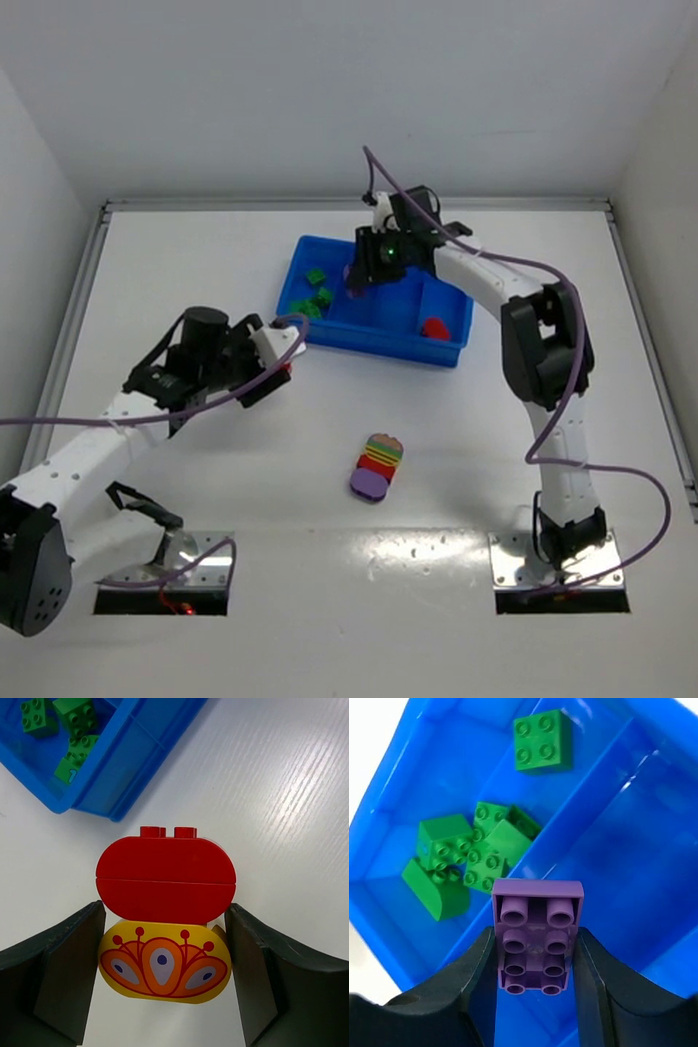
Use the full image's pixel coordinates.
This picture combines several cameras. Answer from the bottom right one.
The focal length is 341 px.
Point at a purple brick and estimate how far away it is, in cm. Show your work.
Location: (537, 936)
Endpoints: (495, 936), (576, 936)
Size in pixels = 576 - 495 = 81 px
Real size ≈ 3.1 cm
Depth = focal length * real size / size in pixels = 341 * 3.1 / 81 = 13.1 cm
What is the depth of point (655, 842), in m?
0.201
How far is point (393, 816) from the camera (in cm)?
20.7
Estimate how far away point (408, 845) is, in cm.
23.7
